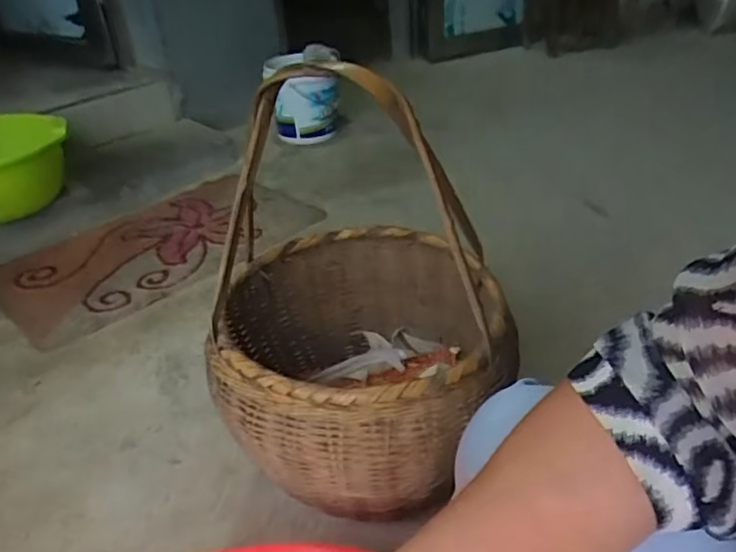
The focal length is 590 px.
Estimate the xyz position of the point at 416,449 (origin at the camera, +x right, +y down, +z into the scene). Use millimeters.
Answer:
(54, 193, 656)

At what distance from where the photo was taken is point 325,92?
7.347ft

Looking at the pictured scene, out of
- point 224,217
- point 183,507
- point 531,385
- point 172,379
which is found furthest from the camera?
point 224,217

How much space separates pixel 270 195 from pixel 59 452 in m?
1.02

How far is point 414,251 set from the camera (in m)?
0.97

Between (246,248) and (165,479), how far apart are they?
1.302ft

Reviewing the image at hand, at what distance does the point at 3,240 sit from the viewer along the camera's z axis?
151.8 cm

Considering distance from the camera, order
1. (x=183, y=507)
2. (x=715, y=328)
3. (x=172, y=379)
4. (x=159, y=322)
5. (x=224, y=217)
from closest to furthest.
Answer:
(x=715, y=328) < (x=183, y=507) < (x=172, y=379) < (x=159, y=322) < (x=224, y=217)

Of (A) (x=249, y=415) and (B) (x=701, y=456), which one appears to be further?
(A) (x=249, y=415)

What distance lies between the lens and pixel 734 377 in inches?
10.91

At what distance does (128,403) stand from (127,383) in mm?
62

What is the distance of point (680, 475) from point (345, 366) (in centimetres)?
68.4

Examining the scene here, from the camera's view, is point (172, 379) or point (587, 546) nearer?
point (587, 546)

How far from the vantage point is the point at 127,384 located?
1142mm

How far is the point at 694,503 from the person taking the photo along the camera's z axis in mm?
303

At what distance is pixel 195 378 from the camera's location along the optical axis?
3.684 ft

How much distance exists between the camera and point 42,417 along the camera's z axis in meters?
1.07

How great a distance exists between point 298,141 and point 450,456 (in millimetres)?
1750

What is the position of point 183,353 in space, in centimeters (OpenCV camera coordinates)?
(-38.3, 16.1, 122.6)

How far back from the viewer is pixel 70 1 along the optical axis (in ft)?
6.37

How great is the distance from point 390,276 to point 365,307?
3.11 inches

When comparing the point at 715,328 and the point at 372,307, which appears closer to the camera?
the point at 715,328

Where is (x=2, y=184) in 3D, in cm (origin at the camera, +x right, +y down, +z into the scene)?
(-92.2, -23.1, 149.2)
